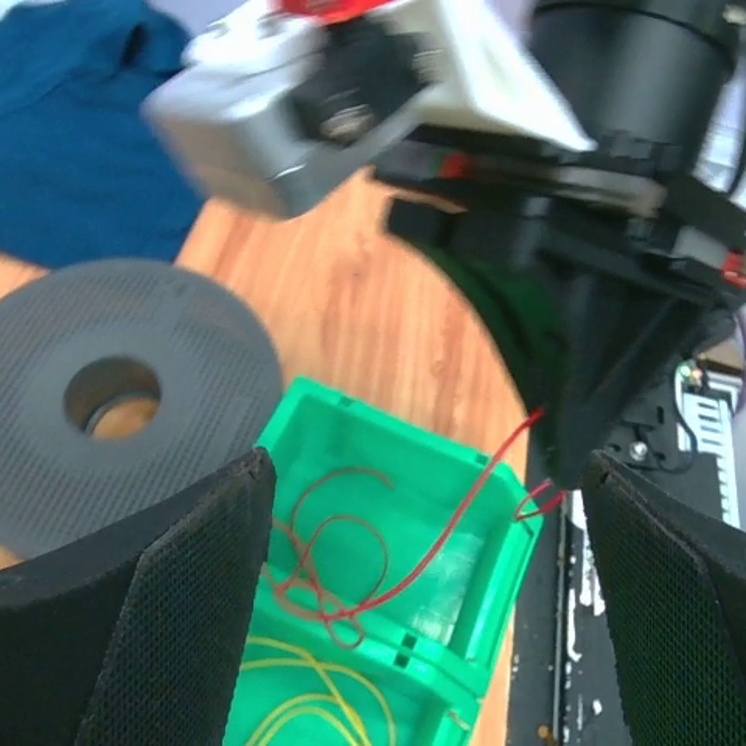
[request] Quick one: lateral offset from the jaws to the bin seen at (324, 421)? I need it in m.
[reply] About 0.067 m to the left, I think.
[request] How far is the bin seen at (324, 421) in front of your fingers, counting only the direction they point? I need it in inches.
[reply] 6.7 in or so.
